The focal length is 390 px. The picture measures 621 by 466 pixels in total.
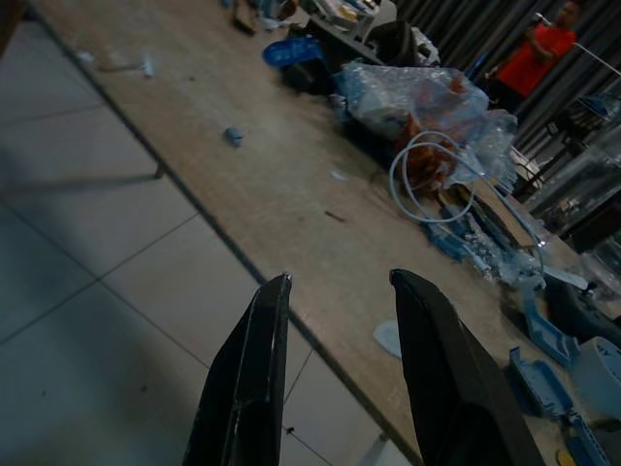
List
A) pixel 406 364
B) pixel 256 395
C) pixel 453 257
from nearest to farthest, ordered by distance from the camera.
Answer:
1. pixel 256 395
2. pixel 406 364
3. pixel 453 257

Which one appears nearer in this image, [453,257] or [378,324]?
[378,324]

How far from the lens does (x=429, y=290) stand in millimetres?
91

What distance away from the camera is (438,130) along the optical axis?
516 millimetres

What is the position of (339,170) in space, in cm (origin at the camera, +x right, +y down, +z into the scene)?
(3.7, -7.2, 48.5)

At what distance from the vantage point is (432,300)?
0.088m

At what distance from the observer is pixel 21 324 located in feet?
2.695

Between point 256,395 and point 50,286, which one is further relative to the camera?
point 50,286

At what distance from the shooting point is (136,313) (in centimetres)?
92.7

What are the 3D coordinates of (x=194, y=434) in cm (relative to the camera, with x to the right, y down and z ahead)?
(-1.9, 3.4, 6.3)

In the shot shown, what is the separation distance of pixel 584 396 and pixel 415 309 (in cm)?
44.2

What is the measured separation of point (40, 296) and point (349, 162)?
77.6cm

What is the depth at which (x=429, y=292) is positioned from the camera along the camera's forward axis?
0.090 metres

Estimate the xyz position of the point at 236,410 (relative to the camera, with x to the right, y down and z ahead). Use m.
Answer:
(-0.012, 0.031, 0.065)

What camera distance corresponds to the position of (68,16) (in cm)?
40.2

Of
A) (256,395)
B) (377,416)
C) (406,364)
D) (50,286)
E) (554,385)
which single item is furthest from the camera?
(50,286)

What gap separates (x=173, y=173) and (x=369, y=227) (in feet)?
0.707

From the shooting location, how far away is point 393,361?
31.1cm

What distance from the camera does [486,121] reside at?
536 mm

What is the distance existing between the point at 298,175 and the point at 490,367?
1.227 ft

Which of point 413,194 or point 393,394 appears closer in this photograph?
point 393,394

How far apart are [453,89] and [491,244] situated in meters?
0.213

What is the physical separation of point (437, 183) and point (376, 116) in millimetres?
123
